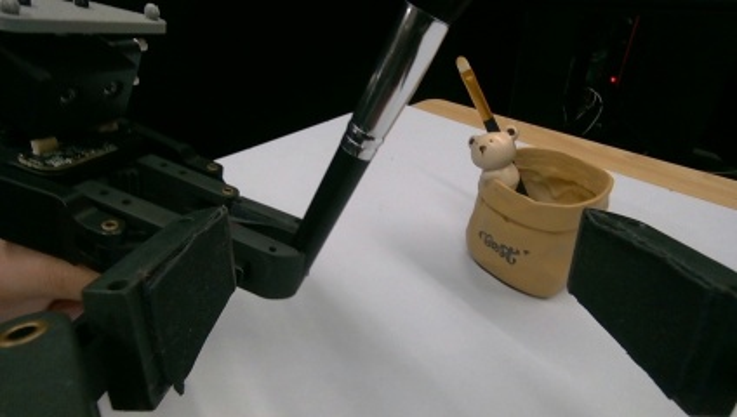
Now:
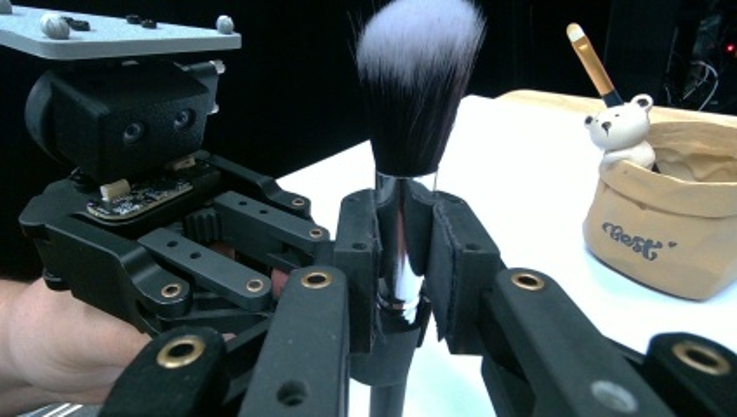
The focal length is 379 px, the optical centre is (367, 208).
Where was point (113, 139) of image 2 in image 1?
moved
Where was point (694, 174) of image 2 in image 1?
[551, 193]
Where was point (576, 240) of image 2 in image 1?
[459, 244]
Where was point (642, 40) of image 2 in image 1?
[547, 64]
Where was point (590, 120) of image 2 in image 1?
[472, 142]
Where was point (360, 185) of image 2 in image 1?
[274, 179]
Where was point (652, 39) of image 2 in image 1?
[555, 63]
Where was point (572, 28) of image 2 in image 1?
[460, 61]
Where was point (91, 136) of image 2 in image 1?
moved
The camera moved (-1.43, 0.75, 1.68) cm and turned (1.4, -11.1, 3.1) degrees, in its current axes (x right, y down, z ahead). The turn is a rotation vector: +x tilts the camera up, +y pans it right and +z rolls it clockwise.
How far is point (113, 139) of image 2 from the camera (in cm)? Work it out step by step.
In image 1: it moved, so can't triangulate
Estimated depth ≈ 11.7 cm
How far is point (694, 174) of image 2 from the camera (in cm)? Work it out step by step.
In image 1: (551, 193)
Lens distortion: small
Without the rotation = (551, 193) rotated by (-1.4, 11.1, -3.1) degrees = (651, 188)
Shift in x = 651 - 694 = -43 px
Pixels from centre = 651 - 367 = 284 px
Depth = (focal length × move right - pixels from centre × move ahead) / shift = (379 × (-1.43) - 284 × 1.68) / (-43) = (-541.97 - 477.12) / (-43) = -1019.09 / (-43) = 23.7 cm
